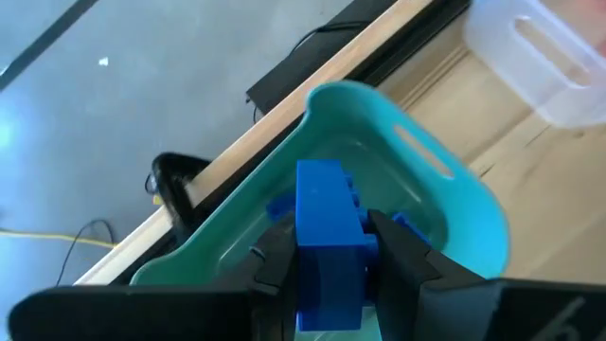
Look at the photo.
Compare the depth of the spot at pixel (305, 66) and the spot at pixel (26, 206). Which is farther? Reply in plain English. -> The spot at pixel (26, 206) lies farther out.
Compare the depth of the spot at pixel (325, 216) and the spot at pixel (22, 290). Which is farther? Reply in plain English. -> The spot at pixel (22, 290) lies farther out.
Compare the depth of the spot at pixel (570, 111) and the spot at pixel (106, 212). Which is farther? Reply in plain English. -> The spot at pixel (106, 212) lies farther out.
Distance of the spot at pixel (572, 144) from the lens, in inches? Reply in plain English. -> Depth: 9.0 in.
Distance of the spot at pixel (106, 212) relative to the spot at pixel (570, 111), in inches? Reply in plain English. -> My estimate is 56.4 in.
